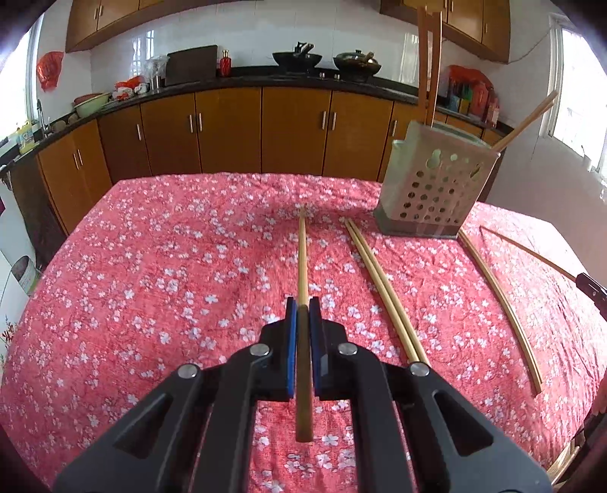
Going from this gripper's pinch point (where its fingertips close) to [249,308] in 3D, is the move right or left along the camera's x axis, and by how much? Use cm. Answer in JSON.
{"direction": "left", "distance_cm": 4.5}

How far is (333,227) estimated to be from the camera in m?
0.285

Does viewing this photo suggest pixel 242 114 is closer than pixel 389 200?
No

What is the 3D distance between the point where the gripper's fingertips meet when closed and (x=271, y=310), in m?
0.069

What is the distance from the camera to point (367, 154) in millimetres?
1356

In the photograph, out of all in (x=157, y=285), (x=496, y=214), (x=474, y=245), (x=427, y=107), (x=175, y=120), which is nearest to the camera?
(x=427, y=107)

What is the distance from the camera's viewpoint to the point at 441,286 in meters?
0.224

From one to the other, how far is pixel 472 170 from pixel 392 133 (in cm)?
126.6

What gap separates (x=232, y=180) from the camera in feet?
1.157

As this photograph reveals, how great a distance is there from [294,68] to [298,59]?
8.9 cm

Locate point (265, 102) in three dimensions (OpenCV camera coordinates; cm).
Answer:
(-20.5, -80.0, 109.4)

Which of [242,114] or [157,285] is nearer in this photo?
[157,285]

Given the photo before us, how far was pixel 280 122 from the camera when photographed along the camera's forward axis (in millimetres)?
1186

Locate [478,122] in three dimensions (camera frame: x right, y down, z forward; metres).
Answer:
(1.290, -0.917, 1.151)

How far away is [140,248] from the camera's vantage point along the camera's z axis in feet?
0.750

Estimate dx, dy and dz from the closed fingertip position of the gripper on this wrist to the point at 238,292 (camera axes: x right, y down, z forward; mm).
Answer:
(-57, 6, 71)

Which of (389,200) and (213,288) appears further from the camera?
(389,200)

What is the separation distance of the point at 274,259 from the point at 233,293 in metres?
0.057

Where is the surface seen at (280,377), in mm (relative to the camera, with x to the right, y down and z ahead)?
(-7, 43, 68)

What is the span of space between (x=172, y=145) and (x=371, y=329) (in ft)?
4.893

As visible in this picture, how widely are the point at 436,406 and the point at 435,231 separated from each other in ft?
0.929

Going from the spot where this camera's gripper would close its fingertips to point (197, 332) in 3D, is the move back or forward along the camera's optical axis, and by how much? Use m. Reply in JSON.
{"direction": "forward", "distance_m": 0.036}

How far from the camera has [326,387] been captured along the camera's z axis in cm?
6.6

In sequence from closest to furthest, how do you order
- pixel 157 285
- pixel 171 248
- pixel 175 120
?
1. pixel 157 285
2. pixel 171 248
3. pixel 175 120

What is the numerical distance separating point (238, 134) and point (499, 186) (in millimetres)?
2095

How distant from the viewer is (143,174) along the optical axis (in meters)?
1.278

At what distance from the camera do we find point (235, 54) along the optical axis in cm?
123.7
